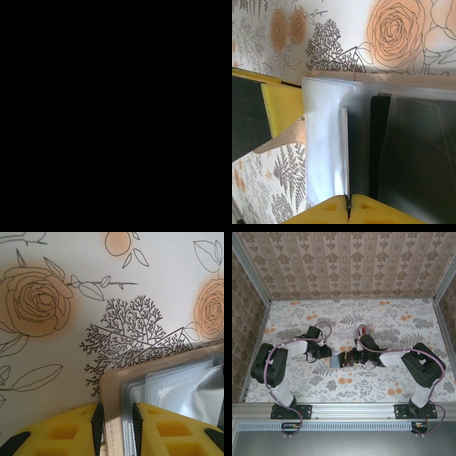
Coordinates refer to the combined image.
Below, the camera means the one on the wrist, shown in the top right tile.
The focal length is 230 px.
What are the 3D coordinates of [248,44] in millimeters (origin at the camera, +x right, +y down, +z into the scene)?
(-125, -89, 299)

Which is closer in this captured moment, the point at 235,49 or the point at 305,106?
the point at 305,106

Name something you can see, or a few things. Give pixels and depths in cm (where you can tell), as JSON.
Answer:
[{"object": "thin white credit card", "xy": [344, 150]}, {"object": "dark credit card", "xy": [430, 155], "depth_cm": 9.8}]

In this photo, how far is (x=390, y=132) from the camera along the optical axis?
0.114 meters

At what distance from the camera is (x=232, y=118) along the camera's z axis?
135 millimetres

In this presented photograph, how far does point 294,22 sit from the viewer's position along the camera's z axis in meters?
0.196

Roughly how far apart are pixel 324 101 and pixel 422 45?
69mm

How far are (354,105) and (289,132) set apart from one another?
0.356 ft

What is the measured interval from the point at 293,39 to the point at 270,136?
0.320ft

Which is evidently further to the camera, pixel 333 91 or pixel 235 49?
pixel 235 49

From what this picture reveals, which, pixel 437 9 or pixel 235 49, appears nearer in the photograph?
pixel 437 9

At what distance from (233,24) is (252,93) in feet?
0.903

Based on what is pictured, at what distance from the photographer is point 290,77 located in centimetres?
21.1

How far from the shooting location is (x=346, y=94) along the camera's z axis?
0.131m

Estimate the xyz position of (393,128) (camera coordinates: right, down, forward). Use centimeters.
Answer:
(2.5, 0.9, 11.2)

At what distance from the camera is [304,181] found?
8.17 inches

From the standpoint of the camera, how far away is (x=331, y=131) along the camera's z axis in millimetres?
144

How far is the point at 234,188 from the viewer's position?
471 millimetres
